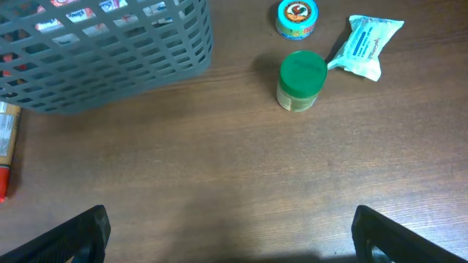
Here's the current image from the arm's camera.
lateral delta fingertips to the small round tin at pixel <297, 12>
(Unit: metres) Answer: Right: 0.117 m.
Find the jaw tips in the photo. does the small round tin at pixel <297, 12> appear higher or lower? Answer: Higher.
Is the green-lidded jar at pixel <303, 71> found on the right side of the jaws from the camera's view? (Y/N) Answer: Y.
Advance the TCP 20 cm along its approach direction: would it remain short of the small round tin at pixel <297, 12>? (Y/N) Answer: Y.
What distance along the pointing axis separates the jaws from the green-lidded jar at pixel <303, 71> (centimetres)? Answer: 27.1 cm.
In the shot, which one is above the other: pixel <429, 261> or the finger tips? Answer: The finger tips.
